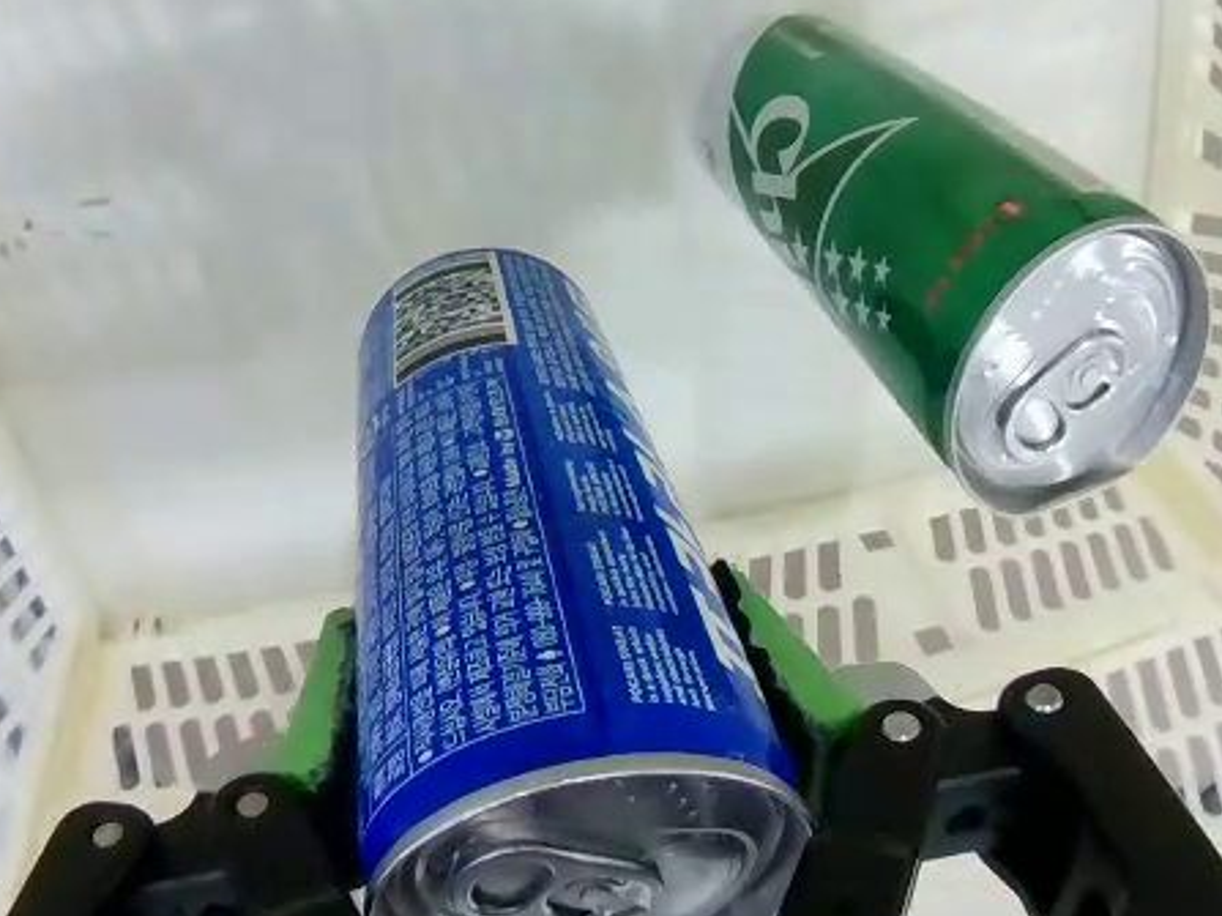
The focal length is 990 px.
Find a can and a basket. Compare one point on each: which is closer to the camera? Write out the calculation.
Can: at (580, 799), depth ≈ 9.1 cm
Basket: at (64, 45), depth ≈ 21.3 cm
Comparison: 9.1 < 21.3
Closer to the camera: can
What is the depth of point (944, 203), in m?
0.141
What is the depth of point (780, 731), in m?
0.107
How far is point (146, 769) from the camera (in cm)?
26.0
